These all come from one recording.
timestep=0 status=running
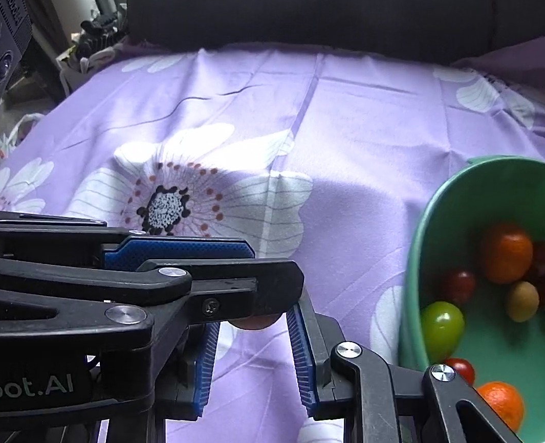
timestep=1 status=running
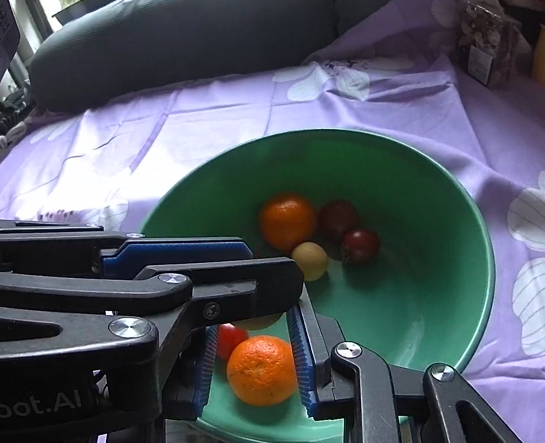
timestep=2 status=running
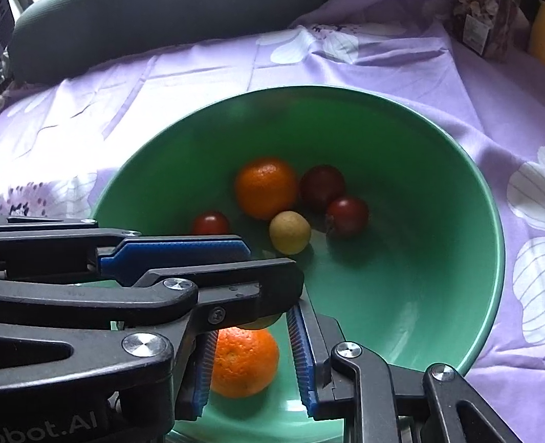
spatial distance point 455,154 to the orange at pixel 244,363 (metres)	0.144
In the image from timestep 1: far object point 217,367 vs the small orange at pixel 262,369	point 217,367
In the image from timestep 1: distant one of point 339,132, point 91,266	point 339,132
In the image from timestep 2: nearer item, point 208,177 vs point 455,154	point 455,154
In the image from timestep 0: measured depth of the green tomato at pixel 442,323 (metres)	0.153
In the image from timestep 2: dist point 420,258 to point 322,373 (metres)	0.120
